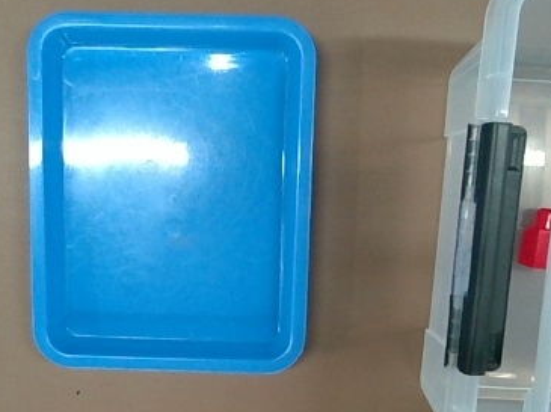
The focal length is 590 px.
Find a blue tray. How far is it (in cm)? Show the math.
Position in the image: (172, 119)
Edges: (164, 368), (173, 15)
Size in pixels = sqrt((173 - 164)^2 + (368 - 15)^2) = 353 px
Actual size ≈ 32.9 cm
Depth = focal length * actual size / size in pixels = 590 * 32.9 / 353 = 55.0 cm
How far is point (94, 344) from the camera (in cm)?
58.8
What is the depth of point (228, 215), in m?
0.577
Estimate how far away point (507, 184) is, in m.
0.404
